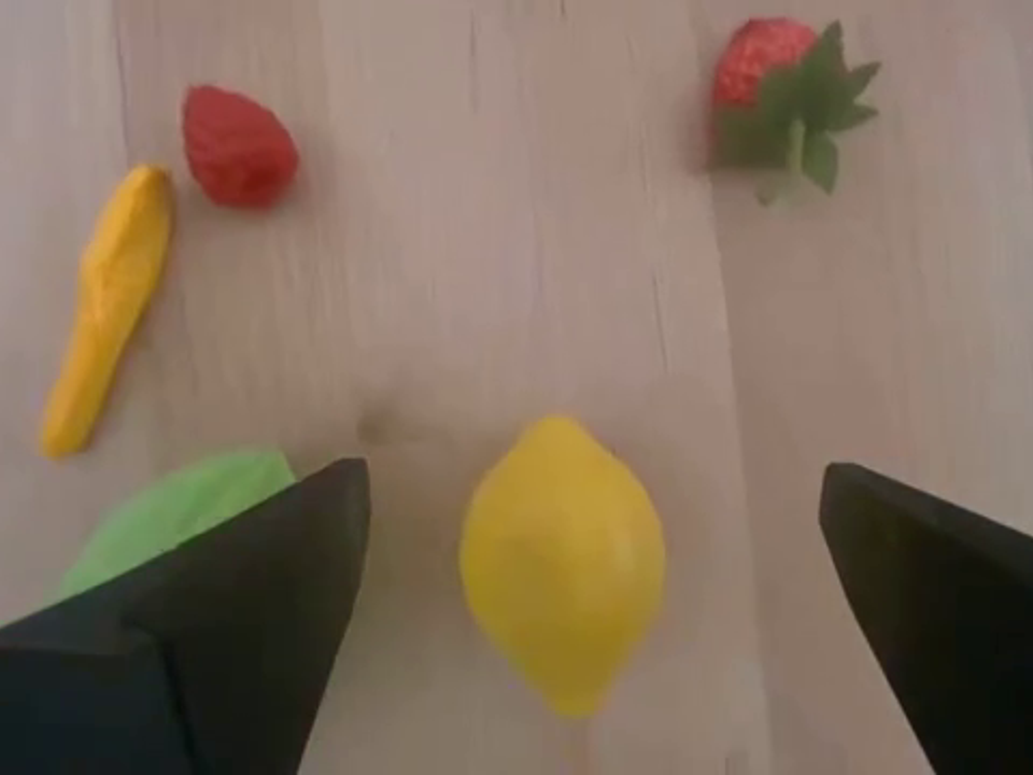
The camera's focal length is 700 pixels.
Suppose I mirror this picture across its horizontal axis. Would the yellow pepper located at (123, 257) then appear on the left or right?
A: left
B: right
A
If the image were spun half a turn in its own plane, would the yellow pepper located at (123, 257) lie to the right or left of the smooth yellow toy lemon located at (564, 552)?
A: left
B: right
B
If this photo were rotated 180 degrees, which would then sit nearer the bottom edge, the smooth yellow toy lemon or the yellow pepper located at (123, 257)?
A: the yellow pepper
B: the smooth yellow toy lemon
A
